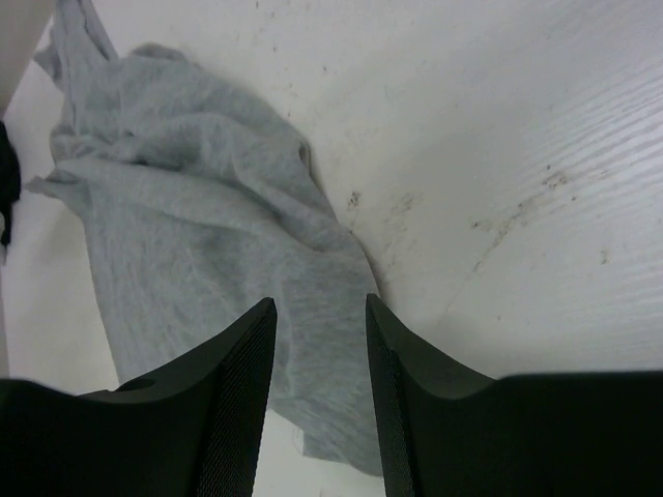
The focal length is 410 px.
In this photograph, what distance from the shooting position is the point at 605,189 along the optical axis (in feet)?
0.49

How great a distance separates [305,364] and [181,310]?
0.16 m

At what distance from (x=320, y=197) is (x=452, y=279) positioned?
8.7 cm

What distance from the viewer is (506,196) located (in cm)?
17.1

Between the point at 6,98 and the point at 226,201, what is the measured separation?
675 millimetres

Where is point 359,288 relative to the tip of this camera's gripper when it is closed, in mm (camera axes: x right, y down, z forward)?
(18, -1, 53)

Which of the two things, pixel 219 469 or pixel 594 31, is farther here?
pixel 594 31

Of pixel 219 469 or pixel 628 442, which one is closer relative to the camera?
pixel 628 442

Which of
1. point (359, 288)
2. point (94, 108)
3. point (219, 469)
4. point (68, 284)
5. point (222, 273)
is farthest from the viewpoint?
point (68, 284)

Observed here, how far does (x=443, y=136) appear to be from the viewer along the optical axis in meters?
0.19

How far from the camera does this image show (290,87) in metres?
0.25

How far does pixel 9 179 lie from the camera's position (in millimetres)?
599

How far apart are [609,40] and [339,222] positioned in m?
0.14

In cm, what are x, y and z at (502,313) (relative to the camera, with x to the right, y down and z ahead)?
(7.2, 2.6, 17.2)

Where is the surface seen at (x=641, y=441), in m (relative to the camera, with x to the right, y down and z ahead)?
(0.023, 0.014, 0.030)

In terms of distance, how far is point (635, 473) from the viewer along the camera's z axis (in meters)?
0.03

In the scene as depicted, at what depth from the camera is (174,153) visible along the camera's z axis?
0.947 ft

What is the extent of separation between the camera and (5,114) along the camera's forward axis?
66.1 centimetres

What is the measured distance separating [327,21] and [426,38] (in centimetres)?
6.8

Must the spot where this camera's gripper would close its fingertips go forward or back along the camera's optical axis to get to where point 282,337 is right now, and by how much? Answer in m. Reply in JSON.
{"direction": "forward", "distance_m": 0.076}

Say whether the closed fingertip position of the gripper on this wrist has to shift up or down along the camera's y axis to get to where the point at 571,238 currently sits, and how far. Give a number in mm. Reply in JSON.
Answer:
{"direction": "up", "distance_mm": 24}

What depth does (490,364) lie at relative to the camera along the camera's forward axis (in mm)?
175

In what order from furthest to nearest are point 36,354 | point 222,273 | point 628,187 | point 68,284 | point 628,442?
point 36,354 > point 68,284 > point 222,273 > point 628,187 > point 628,442

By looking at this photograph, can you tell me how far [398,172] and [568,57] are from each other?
0.08 meters

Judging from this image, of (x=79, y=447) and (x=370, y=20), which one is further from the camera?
(x=370, y=20)

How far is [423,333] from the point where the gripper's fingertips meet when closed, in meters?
0.07

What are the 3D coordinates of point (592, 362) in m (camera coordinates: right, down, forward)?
(0.097, 0.042, 0.152)
